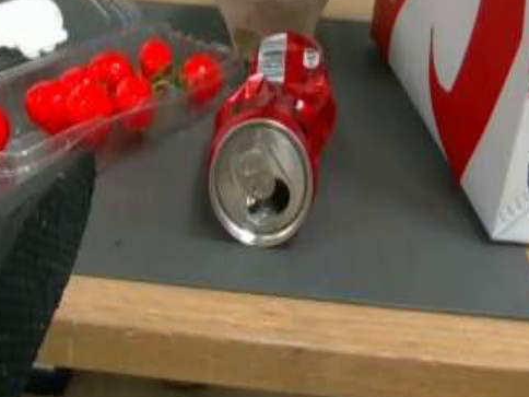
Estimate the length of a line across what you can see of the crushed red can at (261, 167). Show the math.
Actual size: about 13.5 cm
Edges: (242, 242), (298, 32)
Size in pixels = sqrt((298 - 242)^2 + (242 - 32)^2) = 217 px
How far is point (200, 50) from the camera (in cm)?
41.9
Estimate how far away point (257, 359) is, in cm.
23.5
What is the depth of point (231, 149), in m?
0.27
